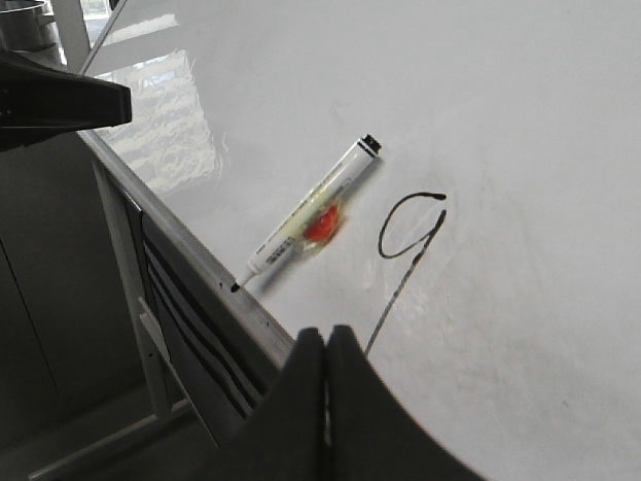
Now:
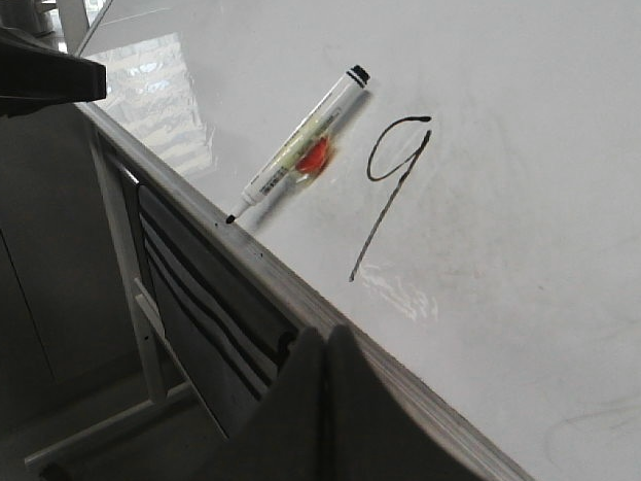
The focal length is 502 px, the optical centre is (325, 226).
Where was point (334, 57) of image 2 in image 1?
[344, 116]
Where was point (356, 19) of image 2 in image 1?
[367, 76]
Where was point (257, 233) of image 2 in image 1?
[263, 299]
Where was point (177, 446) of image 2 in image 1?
[180, 460]
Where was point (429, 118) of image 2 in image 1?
[444, 197]
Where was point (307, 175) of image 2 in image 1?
[315, 244]
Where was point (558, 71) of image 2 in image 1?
[581, 160]
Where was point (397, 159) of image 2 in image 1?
[410, 237]
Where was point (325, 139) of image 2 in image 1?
[334, 208]
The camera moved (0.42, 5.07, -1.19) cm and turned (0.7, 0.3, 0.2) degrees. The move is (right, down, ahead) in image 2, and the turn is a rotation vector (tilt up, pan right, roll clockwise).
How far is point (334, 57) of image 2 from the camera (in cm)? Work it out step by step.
Match in image 1: (344, 116)
Lens distortion: small
With the camera's turn undone = (344, 116) rotated by (-0.7, -0.3, -0.2) degrees = (341, 122)
Disparity in y = 122 - 57 = 65 px
Pixels from centre = 122 - 226 = -104 px
Depth = (focal length · move down - pixels from centre · move ahead) / disparity = (502 · 5.07 - (-104) · (-1.19)) / 65 = (2545.14 - 123.76) / 65 = 2421.38 / 65 = 37.3 cm
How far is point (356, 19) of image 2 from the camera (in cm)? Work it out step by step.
Match in image 1: (367, 76)
Lens distortion: small
With the camera's turn undone = (367, 76) rotated by (-0.7, -0.3, -0.2) degrees = (364, 83)
Disparity in y = 83 - 19 = 64 px
Pixels from centre = 83 - 226 = -143 px
Depth = (focal length · move down - pixels from centre · move ahead) / disparity = (502 · 5.07 - (-143) · (-1.19)) / 64 = (2545.14 - 170.17) / 64 = 2374.97 / 64 = 37.1 cm
